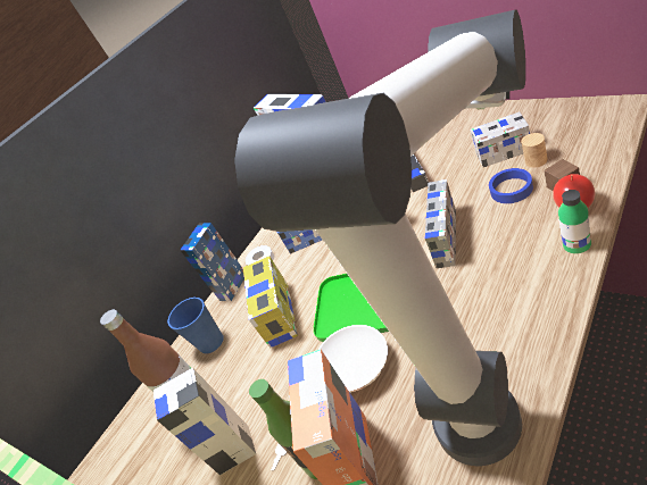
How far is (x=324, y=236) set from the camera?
0.487 meters

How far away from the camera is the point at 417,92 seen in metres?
0.530

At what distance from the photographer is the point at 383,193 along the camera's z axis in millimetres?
421

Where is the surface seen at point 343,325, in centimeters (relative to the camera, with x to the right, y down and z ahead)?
(4.1, 16.7, 112.1)

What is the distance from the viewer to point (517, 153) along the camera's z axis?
1.290 metres

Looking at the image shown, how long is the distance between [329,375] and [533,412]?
0.324 meters

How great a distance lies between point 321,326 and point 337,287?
0.103 metres

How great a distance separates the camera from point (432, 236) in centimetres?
107.7

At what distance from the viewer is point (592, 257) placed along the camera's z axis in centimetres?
100.6

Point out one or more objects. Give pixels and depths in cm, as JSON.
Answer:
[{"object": "cup", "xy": [199, 328], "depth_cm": 116.3}, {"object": "box", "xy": [331, 432], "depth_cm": 72.1}]

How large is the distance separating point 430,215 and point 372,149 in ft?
2.431

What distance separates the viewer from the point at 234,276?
132.7 centimetres

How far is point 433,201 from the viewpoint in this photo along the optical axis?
3.776ft

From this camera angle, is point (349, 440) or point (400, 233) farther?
point (349, 440)

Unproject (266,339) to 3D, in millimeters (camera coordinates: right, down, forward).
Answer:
(-116, 197, 1142)

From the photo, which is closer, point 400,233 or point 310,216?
point 310,216

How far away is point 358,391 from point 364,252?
0.573m

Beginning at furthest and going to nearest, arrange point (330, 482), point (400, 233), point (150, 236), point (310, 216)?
point (150, 236)
point (330, 482)
point (400, 233)
point (310, 216)
